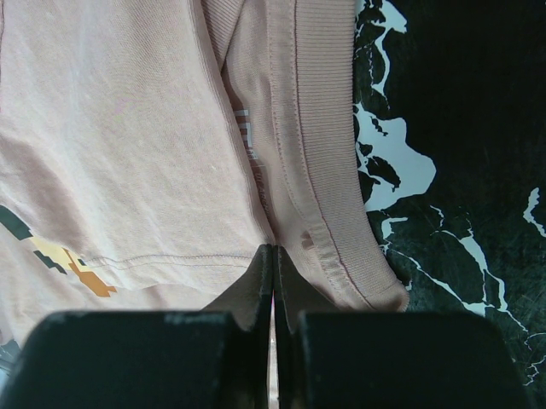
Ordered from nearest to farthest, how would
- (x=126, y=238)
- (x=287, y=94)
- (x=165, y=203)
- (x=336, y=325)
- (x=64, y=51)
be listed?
(x=336, y=325), (x=287, y=94), (x=64, y=51), (x=165, y=203), (x=126, y=238)

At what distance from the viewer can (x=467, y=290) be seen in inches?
5.36

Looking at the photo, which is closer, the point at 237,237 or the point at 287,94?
the point at 287,94

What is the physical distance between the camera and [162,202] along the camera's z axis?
0.168 meters

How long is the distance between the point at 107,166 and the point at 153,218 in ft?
0.114

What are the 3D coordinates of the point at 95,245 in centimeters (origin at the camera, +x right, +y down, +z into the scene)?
(-12.2, 2.5, 22.4)

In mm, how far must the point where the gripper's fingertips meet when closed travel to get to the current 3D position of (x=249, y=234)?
16

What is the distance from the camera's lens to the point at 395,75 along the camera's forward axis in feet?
0.335

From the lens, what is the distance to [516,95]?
0.305ft

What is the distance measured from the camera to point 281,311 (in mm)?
81

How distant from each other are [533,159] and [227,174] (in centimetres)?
10.8

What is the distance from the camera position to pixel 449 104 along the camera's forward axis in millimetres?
101

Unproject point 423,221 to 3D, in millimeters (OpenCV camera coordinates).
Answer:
(56, 5, 126)

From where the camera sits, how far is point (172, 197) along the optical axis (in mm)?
163

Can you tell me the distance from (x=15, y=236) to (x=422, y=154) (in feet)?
1.020

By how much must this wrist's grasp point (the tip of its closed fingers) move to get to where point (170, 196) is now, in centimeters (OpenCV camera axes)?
(-5.0, -2.5, 1.4)

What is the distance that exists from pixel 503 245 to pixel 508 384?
0.355 feet

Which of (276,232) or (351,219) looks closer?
(351,219)

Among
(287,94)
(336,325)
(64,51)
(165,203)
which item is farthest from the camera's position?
(165,203)

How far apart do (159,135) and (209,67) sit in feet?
0.138

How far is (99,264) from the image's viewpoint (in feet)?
0.784

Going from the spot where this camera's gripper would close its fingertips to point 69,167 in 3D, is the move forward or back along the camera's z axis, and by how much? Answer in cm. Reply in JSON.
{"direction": "forward", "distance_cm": 3.2}

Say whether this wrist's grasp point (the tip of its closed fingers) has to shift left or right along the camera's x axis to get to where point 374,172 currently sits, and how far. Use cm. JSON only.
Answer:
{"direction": "right", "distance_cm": 3.8}

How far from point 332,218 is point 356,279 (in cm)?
3.2

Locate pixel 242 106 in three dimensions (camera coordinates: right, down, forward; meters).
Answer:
(-0.013, -0.038, 0.126)

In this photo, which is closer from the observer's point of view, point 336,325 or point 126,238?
point 336,325

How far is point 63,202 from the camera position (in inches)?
8.21
